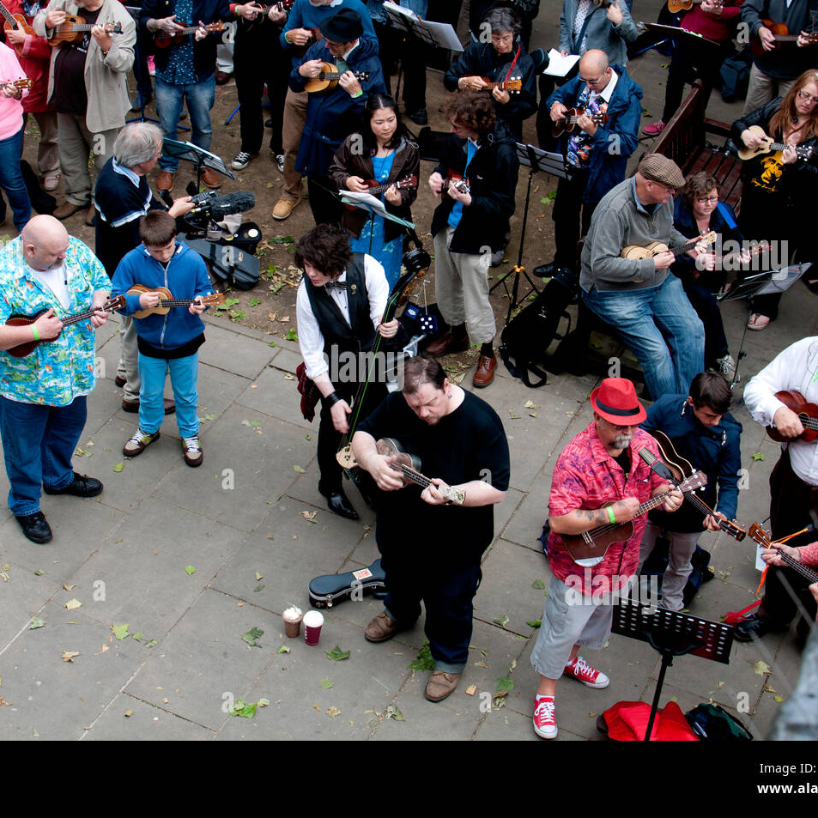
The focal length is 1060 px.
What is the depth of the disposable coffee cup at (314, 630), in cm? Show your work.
Opposite edges: (315, 610), (307, 644)
Physical size ≈ 19.2 cm
Size in pixels = sqrt((315 - 307)^2 + (644 - 610)^2) = 35 px
Depth = focal length * physical size / size in pixels = 1060 * 19.2 / 35 = 581.5 cm
